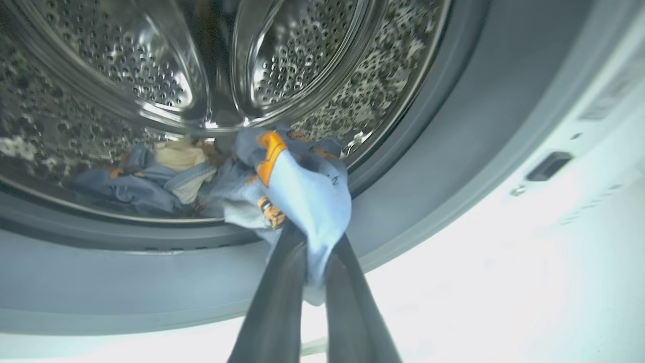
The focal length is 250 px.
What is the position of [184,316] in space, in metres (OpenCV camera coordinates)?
(-0.111, 0.113, 0.195)

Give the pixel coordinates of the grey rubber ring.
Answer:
(428, 152)

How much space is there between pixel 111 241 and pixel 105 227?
0.015m

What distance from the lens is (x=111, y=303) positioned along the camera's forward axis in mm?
180

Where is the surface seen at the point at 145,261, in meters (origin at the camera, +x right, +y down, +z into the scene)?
(-0.154, 0.076, 0.212)

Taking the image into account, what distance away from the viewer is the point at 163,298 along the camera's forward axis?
0.197 metres

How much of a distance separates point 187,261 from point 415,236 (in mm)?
200

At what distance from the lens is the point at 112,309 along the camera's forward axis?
17.8 centimetres

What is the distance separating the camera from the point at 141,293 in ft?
0.636

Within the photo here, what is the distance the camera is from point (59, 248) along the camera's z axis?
18.2cm

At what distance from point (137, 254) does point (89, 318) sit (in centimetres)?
5.7

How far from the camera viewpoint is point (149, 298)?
7.62 inches

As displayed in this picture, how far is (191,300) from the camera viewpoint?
0.202 metres

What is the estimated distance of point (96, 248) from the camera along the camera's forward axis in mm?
200

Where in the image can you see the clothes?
[146,176]

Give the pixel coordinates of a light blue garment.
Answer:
(309,193)

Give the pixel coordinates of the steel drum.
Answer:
(151, 66)
